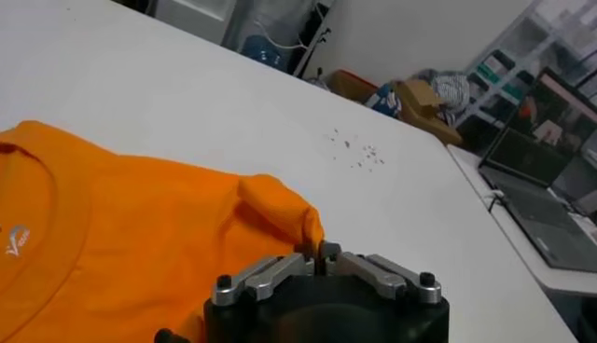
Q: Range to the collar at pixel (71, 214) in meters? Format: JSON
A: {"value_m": 0.2}
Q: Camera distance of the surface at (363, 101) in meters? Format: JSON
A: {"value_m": 2.2}
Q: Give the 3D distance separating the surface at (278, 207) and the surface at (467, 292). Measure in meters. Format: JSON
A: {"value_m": 0.3}
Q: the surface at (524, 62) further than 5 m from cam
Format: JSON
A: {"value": false}
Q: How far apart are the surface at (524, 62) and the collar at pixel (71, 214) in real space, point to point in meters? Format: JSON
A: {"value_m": 2.7}
